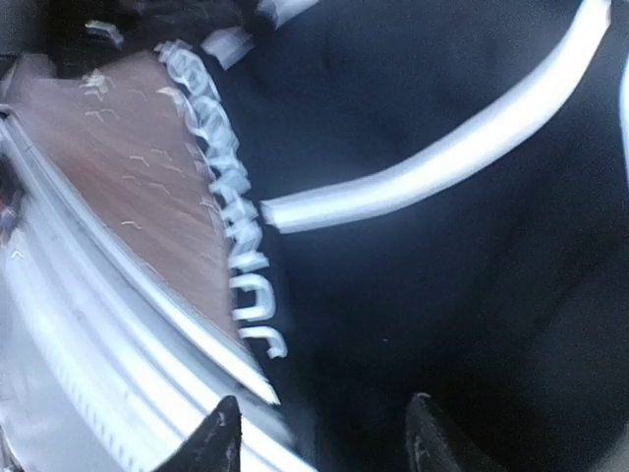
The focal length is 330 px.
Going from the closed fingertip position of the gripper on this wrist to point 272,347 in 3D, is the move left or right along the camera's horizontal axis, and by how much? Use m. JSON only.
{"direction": "left", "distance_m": 0.023}

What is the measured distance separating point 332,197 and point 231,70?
0.316 ft

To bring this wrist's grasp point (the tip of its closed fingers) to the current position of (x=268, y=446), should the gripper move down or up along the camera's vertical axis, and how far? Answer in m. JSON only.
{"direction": "down", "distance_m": 0.053}

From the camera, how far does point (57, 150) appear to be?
0.820 ft

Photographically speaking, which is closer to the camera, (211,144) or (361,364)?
(361,364)

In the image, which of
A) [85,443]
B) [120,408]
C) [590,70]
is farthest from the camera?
[85,443]

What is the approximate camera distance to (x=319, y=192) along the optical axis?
0.459 feet

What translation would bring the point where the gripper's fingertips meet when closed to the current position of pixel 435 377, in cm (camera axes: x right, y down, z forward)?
(4.4, 0.1, 2.6)

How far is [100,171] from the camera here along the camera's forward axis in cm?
21.0

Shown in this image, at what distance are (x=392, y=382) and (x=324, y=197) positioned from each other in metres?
0.08

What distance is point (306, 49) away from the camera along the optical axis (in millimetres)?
145

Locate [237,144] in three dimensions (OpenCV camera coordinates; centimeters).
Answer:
(-4.1, -4.5, 16.0)

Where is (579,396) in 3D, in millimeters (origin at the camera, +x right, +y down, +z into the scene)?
(102, 64, 92)

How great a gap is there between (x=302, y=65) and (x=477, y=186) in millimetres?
98

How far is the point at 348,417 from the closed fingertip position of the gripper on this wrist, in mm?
47

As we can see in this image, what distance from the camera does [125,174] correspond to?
0.20 metres

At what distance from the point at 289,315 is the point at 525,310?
0.320ft

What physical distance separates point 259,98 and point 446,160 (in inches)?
3.76

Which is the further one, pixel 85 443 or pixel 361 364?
pixel 85 443

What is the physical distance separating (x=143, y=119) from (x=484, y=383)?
0.24 meters

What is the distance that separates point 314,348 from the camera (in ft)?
0.45

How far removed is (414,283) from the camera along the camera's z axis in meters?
0.12

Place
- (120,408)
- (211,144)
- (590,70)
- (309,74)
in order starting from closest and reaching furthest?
(590,70) < (309,74) < (211,144) < (120,408)

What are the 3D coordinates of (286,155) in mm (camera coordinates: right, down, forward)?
(-15, -35, 148)

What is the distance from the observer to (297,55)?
0.15 meters

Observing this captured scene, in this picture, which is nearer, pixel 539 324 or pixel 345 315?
pixel 539 324

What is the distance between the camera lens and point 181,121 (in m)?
0.18
